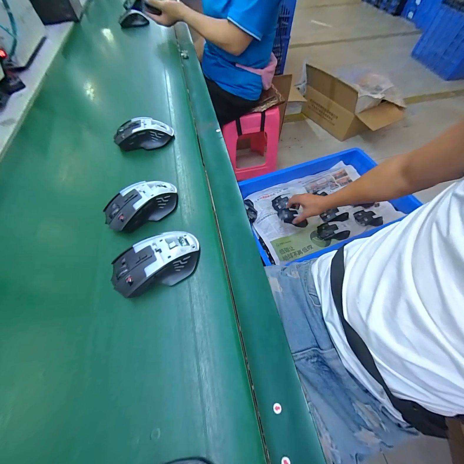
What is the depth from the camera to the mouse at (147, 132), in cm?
41.2
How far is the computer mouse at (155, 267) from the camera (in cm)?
26.8
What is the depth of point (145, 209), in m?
0.298
